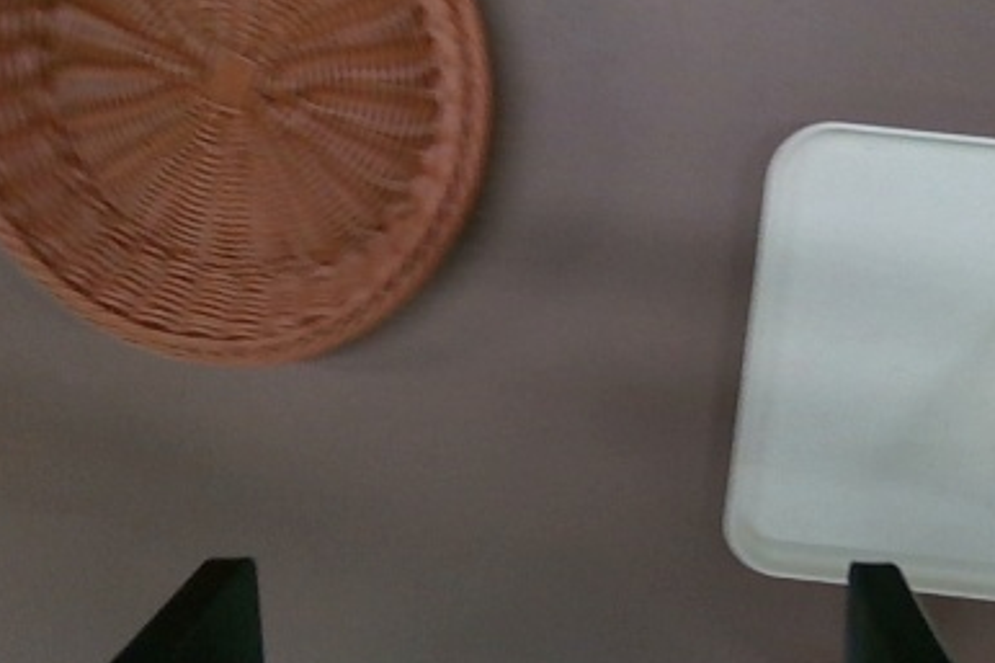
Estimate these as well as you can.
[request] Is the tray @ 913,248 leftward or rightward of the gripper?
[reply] Right
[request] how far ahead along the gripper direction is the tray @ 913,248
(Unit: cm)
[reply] Approximately 38.6 centimetres
